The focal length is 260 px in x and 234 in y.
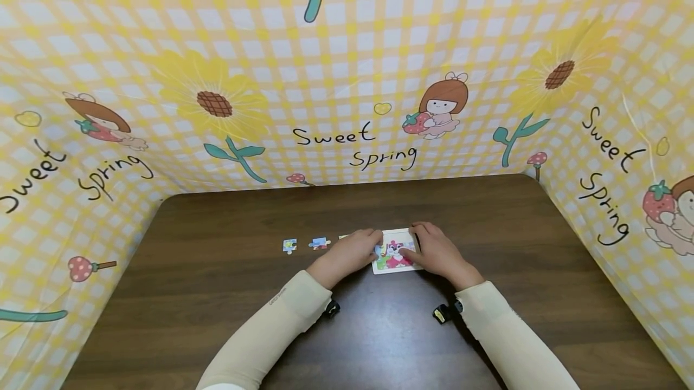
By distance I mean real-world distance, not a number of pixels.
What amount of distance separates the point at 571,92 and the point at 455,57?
29.3 cm

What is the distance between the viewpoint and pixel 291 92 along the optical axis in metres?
0.433

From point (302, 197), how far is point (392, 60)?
42.5cm

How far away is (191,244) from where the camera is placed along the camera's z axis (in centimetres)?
60.1

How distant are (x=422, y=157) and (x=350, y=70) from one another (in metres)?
0.300

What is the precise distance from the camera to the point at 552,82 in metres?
0.501

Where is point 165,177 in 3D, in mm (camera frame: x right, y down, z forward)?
(-483, -50, 665)

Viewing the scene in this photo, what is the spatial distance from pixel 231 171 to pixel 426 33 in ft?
1.690

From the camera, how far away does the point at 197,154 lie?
571 millimetres

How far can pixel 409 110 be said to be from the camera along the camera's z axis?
19.70 inches

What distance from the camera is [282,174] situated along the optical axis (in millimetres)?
651

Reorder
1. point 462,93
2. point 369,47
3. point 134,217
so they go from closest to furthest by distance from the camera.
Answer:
point 369,47 → point 462,93 → point 134,217

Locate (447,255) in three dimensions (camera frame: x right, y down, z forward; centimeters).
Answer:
(16.5, 12.4, 49.0)

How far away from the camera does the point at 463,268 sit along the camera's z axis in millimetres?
472

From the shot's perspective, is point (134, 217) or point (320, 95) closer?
point (320, 95)

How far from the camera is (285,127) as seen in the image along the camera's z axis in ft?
1.651

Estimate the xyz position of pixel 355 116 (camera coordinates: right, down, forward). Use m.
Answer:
(-0.004, -0.162, 0.493)

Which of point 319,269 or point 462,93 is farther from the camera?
point 462,93

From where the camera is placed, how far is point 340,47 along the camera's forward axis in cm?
37.8

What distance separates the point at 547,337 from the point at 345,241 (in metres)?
0.406

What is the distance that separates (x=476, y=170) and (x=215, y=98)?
2.043 ft

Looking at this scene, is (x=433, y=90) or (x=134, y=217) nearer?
(x=433, y=90)

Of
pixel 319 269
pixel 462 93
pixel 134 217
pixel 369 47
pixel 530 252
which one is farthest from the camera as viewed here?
pixel 134 217
